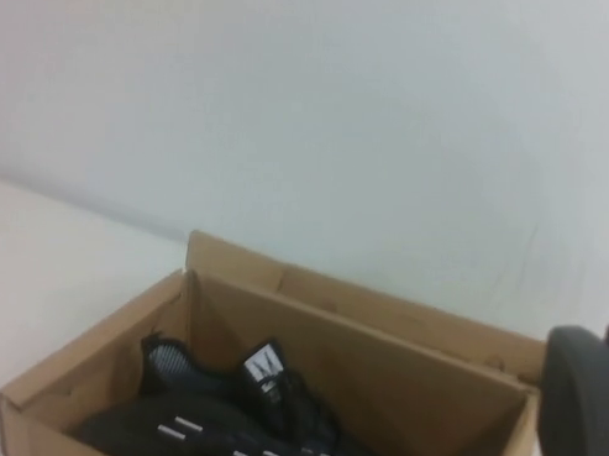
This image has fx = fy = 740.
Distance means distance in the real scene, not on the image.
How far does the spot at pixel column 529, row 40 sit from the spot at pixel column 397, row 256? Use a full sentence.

The direct distance between the spot at pixel column 397, row 256 and the spot at pixel column 529, row 40 works out to 0.283 m.

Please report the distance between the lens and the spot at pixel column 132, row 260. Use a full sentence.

The photo places the spot at pixel column 132, row 260 at a depth of 0.951 m.

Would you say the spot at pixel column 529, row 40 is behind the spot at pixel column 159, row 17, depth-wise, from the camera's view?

No

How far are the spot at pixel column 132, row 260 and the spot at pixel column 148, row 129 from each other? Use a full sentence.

The estimated distance from the spot at pixel column 148, row 129 to the spot at pixel column 132, row 260 is 0.169 m.

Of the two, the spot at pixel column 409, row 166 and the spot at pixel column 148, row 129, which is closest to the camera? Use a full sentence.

From the camera's viewpoint, the closer of the spot at pixel column 409, row 166 and the spot at pixel column 148, row 129 is the spot at pixel column 409, row 166.

